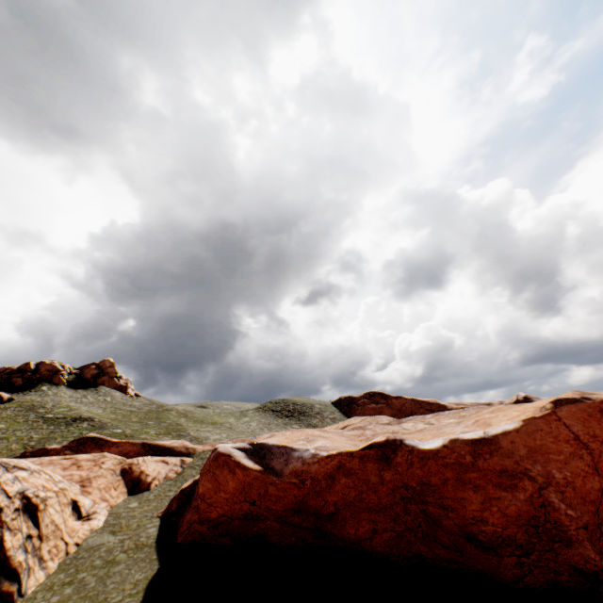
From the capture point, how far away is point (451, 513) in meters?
14.9

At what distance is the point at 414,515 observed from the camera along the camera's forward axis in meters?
16.0

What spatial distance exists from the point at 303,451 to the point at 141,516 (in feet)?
45.5

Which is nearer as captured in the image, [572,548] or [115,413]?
[572,548]

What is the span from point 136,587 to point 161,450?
64.9 feet

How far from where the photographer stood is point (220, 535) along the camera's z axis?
1848 centimetres

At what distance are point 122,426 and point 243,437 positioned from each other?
61.3 ft

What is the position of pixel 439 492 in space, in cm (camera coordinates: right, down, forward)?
(686, 949, 1499)

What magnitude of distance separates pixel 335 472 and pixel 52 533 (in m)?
16.5

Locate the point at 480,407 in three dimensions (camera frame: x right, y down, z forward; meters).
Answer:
(24.58, 14.59, 41.50)

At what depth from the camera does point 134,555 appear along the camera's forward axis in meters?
17.2

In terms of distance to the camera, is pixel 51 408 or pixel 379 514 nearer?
pixel 379 514

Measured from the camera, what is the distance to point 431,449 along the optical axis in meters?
15.1

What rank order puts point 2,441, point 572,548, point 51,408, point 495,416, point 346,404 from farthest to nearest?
1. point 346,404
2. point 51,408
3. point 2,441
4. point 495,416
5. point 572,548

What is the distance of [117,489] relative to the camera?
24.7 metres

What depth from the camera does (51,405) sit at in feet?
163

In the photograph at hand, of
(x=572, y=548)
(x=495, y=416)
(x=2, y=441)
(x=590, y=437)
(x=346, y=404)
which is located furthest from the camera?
(x=346, y=404)

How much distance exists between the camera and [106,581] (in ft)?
49.9

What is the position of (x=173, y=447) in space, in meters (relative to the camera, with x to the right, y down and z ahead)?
(-14.33, 16.34, 33.84)

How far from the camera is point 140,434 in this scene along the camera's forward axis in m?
41.6

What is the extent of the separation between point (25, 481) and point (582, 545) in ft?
93.8

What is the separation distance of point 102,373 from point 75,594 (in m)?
63.0

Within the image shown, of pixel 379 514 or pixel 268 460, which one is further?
pixel 268 460
